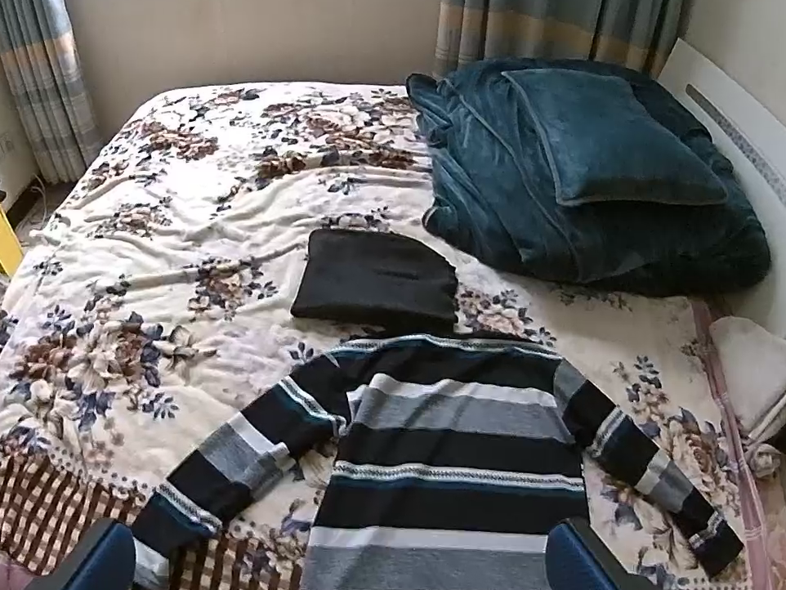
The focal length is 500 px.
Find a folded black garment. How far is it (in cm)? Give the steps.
Location: (375, 286)
Edge pixels: (305, 267), (456, 297)
Size in pixels = sqrt((456 - 305)^2 + (297 - 267)^2) = 154 px
Real size ≈ 29.7 cm
Depth = focal length * real size / size in pixels = 500 * 29.7 / 154 = 96.4 cm
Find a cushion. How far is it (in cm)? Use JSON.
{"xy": [594, 186], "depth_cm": 84.6}
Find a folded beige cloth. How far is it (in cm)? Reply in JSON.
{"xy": [766, 382], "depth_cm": 76.2}
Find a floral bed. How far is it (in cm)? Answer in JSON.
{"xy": [169, 244], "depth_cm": 104.0}
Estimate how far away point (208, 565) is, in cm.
65.0
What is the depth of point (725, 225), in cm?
84.8
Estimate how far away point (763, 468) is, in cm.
71.2
